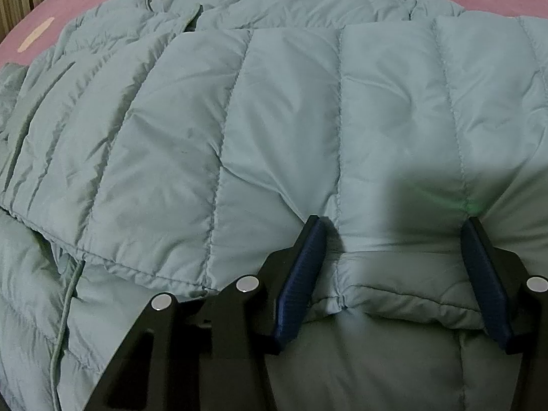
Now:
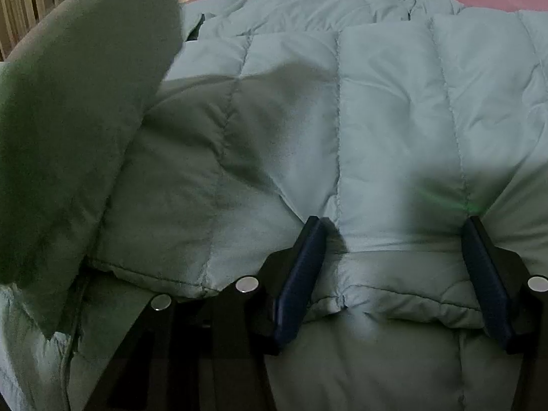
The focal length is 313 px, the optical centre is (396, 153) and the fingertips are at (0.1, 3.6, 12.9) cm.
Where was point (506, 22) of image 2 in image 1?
[507, 27]
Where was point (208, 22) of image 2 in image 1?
[207, 13]
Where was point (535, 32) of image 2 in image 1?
[536, 39]
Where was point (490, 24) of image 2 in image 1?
[492, 28]
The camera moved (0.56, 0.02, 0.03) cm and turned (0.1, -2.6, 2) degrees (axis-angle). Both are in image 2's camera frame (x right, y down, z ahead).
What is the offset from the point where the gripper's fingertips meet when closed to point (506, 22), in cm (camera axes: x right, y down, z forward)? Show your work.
In image 1: (507, 27)
Lens distortion: too large to triangulate
Depth by eye ≈ 15.8 cm
Right of the camera ≈ 6.2 cm
Down from the camera ≈ -7.4 cm
Offset = (right, down, depth) - fingertips = (6.2, -7.4, 15.8) - (0.1, 3.6, 12.9) = (6.1, -11.0, 2.9) cm
Between the fingers? no
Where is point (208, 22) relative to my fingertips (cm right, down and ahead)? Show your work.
In image 1: (207, 13)
Lens distortion: too large to triangulate
Depth by eye ≈ 16.9 cm
Right of the camera ≈ -12.6 cm
Down from the camera ≈ -8.8 cm
Offset = (right, down, depth) - fingertips = (-12.6, -8.8, 16.9) - (0.1, 3.6, 12.9) = (-12.7, -12.4, 4.0) cm
Between the fingers? no
